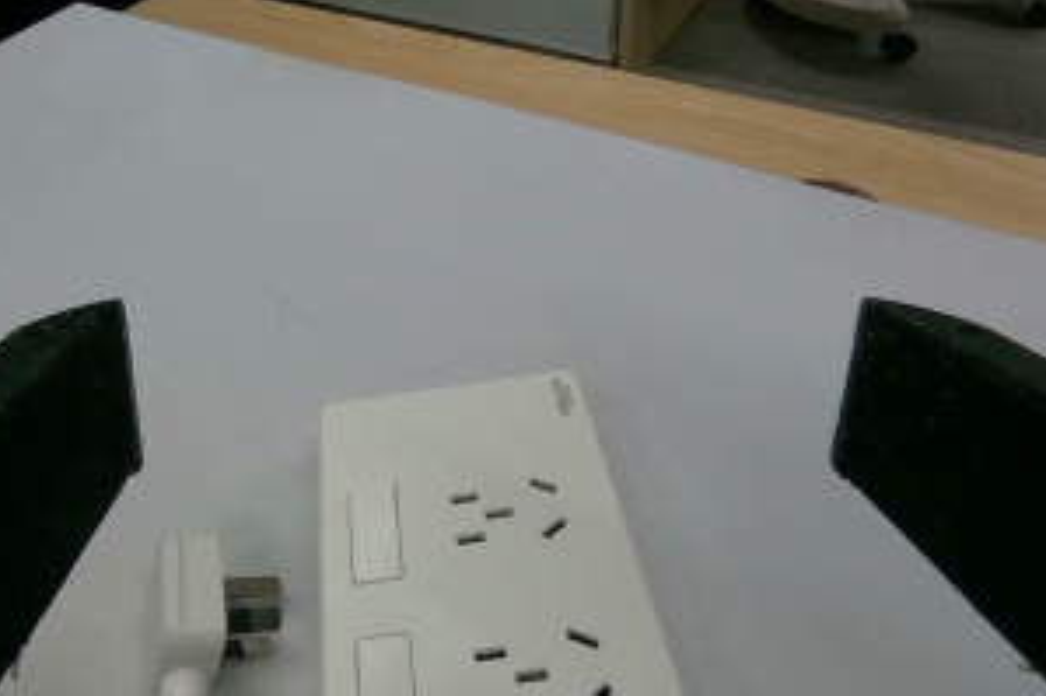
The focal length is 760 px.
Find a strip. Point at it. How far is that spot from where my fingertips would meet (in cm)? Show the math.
Where the fingertips would meet: pixel (475, 320), depth ≈ 11.2 cm
Strip: pixel (498, 557), depth ≈ 20.4 cm
Ahead = object depth - fingertip depth = 20.4 - 11.2 = 9.2 cm
Right of the fingertips ≈ 1.4 cm
Down from the fingertips ≈ 6.9 cm
Straight-line distance = √(ahead² + right² + down²) = √(9.2² + 1.4² + 6.9²) = 11.6 cm
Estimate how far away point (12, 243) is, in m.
0.37
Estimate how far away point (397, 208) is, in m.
0.36
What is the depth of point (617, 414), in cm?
26.3
